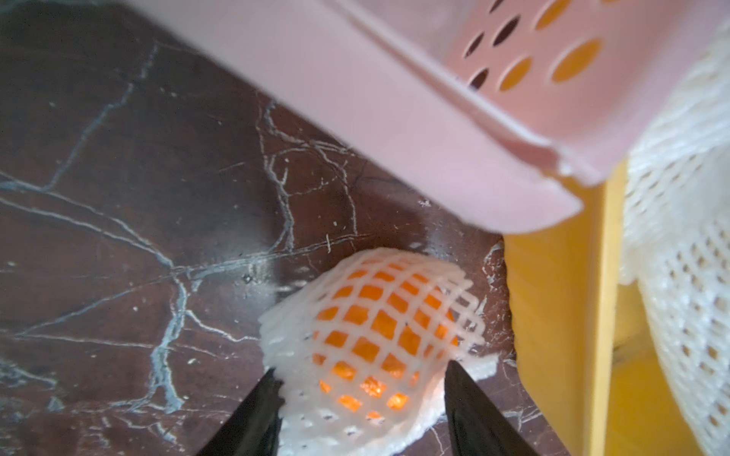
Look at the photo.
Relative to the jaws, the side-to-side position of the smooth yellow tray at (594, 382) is 3.2 inches to the right.
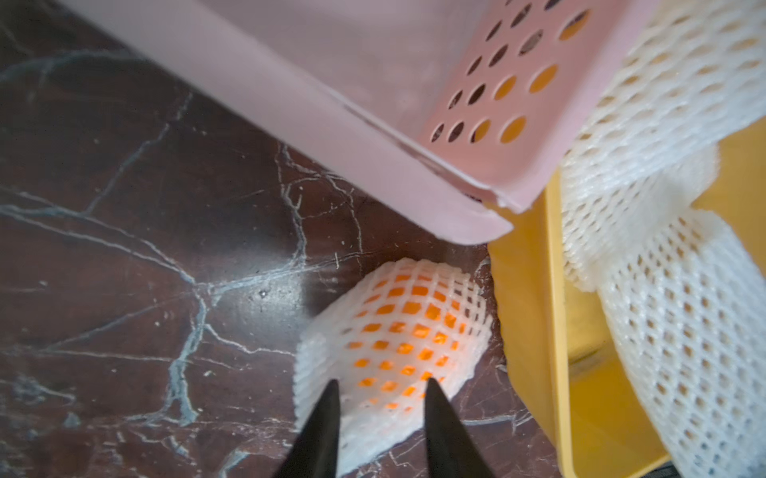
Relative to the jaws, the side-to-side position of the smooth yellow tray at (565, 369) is 3.2 inches to the right.
